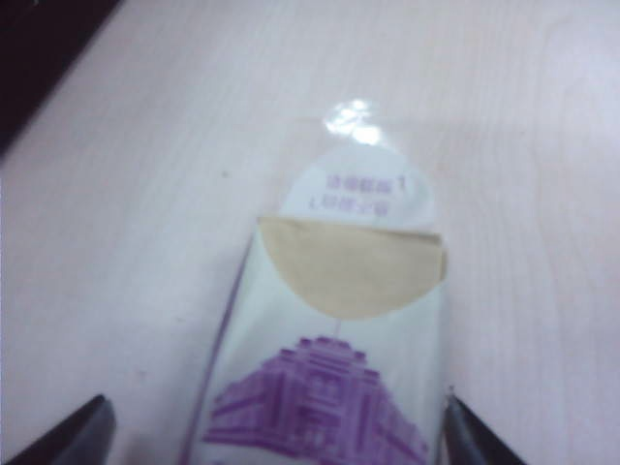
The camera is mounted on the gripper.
### Find the distance between point (x=453, y=41) and the camera.
About 0.20 meters

### What's the depth to the beige tissue at pixel (x=353, y=277)?
About 0.11 meters

### Estimate the distance that separates point (x=48, y=390) and the beige tissue at pixel (x=353, y=277).
About 0.09 meters

### Depth of point (x=345, y=290) from the viewer?
About 0.11 meters

### Please report the distance between the lens and point (x=396, y=243).
About 0.11 meters

### Guess how far point (x=547, y=441) is from the lens.
About 0.11 meters

